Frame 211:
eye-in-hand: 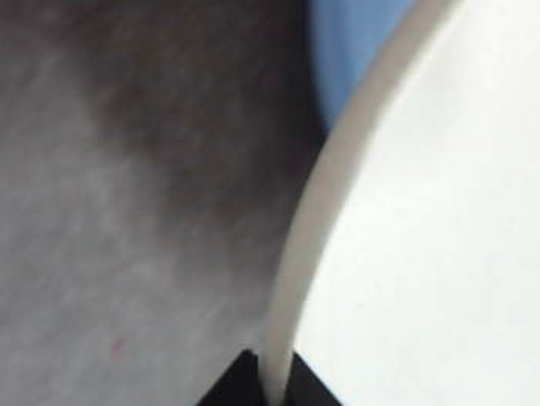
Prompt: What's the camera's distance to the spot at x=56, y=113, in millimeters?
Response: 192 millimeters

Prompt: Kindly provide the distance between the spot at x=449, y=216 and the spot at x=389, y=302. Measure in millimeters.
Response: 22 millimeters

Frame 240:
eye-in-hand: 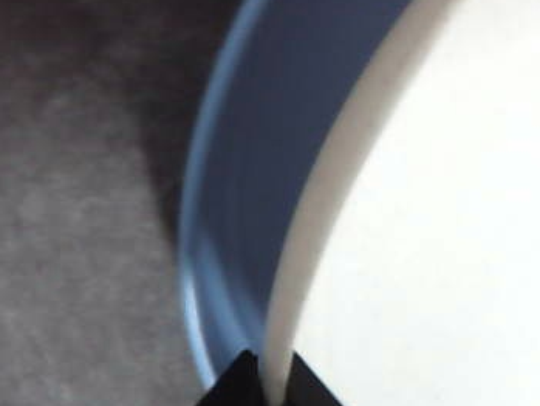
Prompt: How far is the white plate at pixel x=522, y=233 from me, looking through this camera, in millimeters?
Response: 164 millimeters

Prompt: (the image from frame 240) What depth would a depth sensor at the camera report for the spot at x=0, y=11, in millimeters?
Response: 132 millimeters

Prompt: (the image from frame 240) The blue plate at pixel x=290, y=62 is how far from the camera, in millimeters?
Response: 164 millimeters

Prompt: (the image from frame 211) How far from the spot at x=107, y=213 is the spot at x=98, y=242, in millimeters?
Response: 9 millimeters

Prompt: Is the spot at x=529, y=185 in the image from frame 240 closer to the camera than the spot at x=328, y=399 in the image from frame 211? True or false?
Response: false

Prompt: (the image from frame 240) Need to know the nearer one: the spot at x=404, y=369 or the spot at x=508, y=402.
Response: the spot at x=404, y=369

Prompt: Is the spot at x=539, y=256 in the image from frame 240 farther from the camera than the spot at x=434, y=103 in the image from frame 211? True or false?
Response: true

